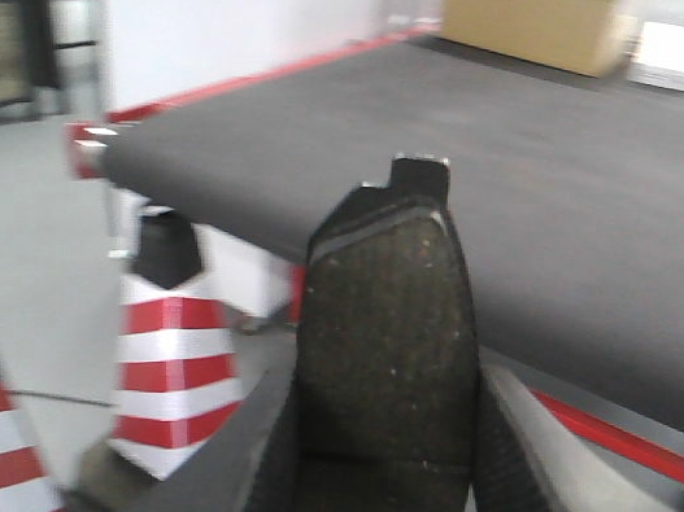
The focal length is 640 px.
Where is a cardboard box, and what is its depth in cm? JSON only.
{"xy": [567, 17], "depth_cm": 149.2}
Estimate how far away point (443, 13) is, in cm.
166.2
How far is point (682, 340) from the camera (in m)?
0.671
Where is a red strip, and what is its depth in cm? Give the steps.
Pixel: (161, 376)
Opposite edges: (123, 379), (231, 369)
Span in the image = √((231 - 123)² + (379 - 369)²) = 108 px
True span ≈ 20.0 cm
Distance = focal length × true span / span in the image = 640 × 20.0 / 108 = 118.5 cm
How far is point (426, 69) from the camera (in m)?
1.447
